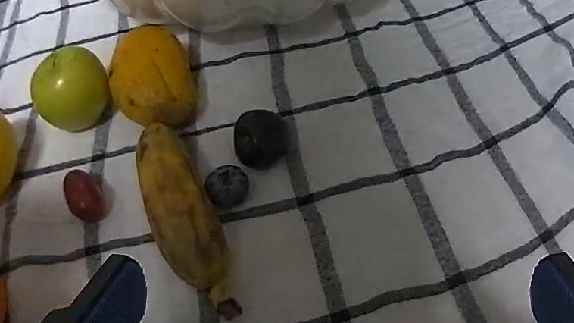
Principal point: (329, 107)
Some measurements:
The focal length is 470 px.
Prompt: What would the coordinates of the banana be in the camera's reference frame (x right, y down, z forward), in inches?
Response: (-2.5, 1.7, 7.2)

